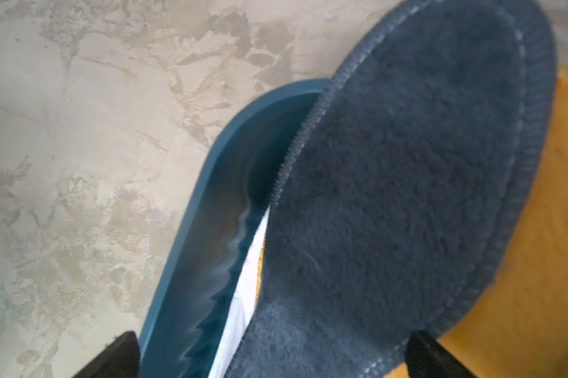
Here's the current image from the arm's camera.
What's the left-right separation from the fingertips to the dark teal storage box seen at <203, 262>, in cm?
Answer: 3.7cm left
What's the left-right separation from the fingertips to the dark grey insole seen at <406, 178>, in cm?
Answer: 4.5cm right
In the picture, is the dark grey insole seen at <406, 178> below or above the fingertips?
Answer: above
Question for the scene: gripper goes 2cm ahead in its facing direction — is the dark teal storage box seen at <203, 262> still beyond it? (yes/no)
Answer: yes
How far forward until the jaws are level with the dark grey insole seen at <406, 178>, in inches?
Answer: 1.0in
